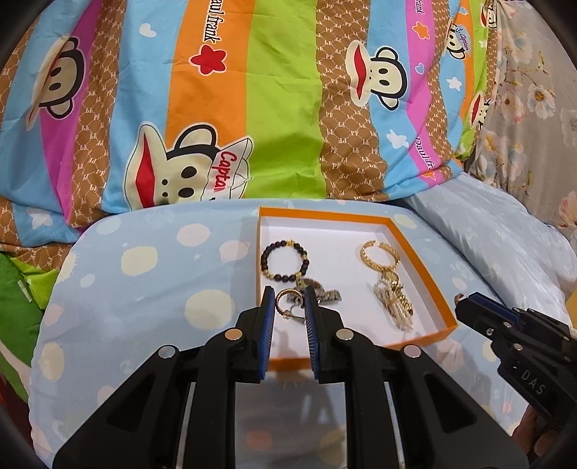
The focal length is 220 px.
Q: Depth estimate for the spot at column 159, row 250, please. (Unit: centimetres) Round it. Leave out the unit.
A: 24
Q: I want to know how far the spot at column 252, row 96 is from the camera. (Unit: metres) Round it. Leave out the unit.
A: 0.33
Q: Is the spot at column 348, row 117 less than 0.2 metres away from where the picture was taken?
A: no
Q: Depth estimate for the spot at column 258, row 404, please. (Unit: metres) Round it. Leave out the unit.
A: 0.13
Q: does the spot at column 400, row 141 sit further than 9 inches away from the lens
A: yes
